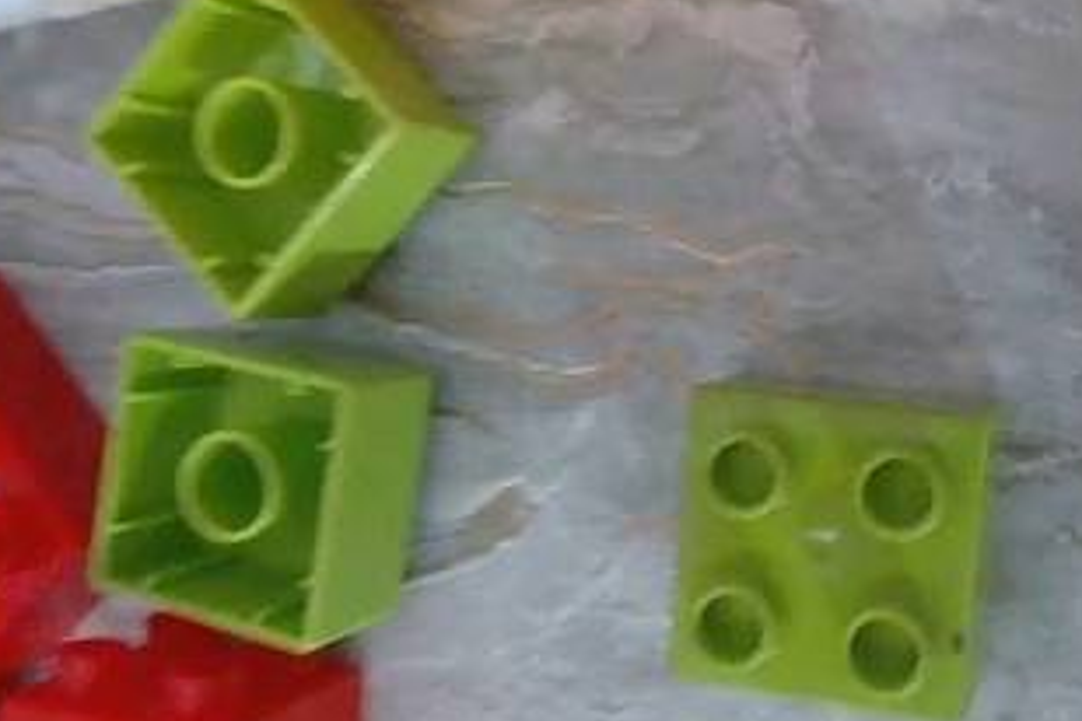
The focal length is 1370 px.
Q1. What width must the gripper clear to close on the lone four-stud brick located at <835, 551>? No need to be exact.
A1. About 3 centimeters

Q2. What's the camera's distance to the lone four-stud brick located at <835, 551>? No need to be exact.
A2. About 14 centimeters

